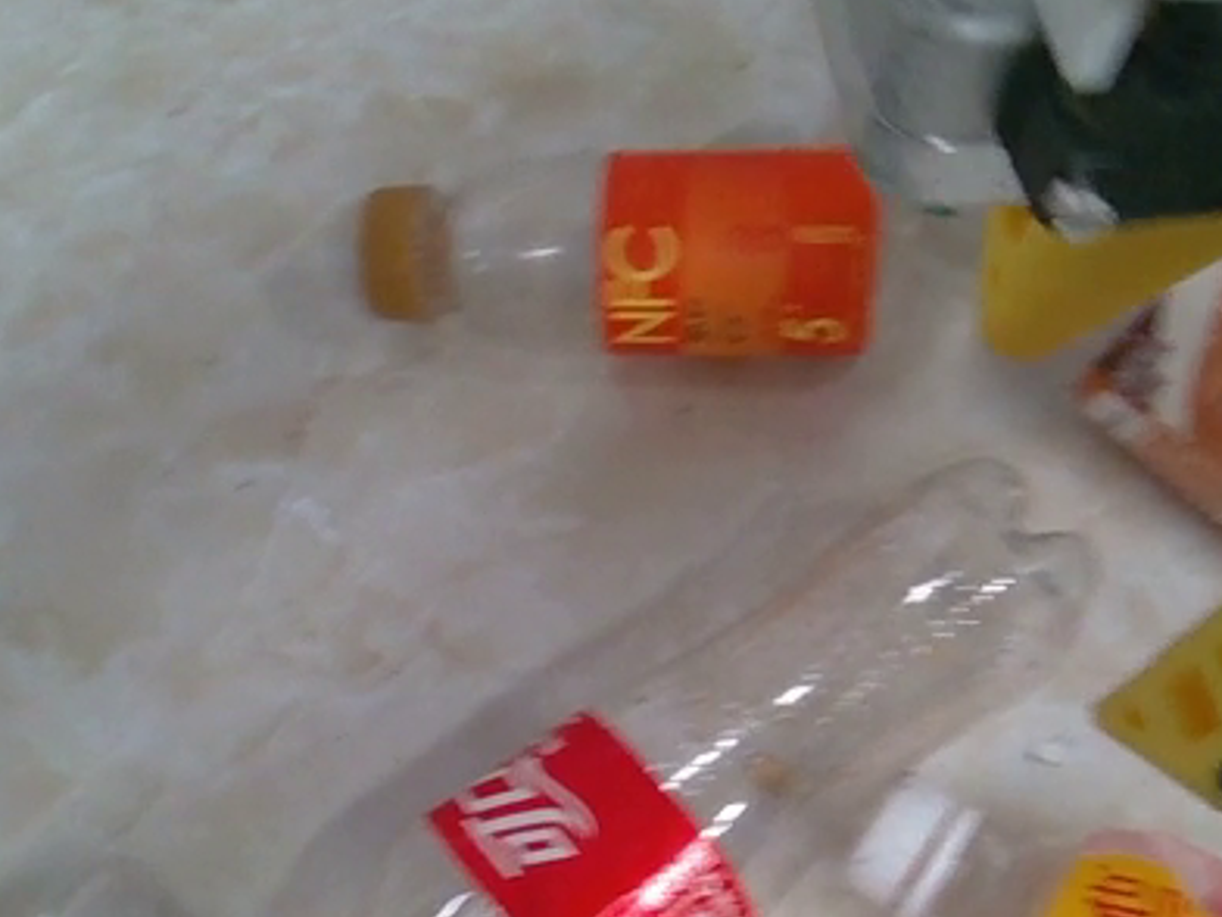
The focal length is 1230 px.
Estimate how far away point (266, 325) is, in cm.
40.2
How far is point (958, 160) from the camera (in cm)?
12.3
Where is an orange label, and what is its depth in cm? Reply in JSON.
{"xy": [737, 251], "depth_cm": 33.0}
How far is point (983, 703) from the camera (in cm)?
32.4
